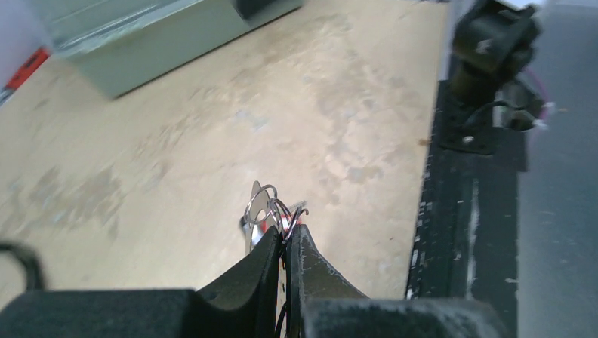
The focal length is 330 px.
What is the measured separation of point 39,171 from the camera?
19.22 inches

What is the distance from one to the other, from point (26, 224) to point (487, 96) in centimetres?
64.2

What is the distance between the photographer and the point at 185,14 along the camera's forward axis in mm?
492

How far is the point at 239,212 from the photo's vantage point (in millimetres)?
422

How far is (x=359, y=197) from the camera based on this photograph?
16.41 inches

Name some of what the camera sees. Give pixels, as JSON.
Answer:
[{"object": "keyring", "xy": [263, 206]}]

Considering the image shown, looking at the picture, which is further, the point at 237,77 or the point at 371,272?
the point at 237,77

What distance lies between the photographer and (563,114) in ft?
1.45

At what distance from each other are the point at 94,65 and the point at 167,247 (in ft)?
0.95

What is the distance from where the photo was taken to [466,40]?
0.37 metres

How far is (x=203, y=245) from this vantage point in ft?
1.32

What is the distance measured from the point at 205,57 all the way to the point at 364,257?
0.44 m

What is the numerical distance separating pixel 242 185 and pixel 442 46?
40.6 centimetres

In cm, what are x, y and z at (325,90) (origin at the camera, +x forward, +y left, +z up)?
(51.6, -4.2, 12.3)

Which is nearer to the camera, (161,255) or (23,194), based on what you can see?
(161,255)

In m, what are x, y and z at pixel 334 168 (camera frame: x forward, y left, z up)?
(0.442, -0.049, 0.000)

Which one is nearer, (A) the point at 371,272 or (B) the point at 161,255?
(A) the point at 371,272

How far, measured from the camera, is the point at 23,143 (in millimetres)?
520
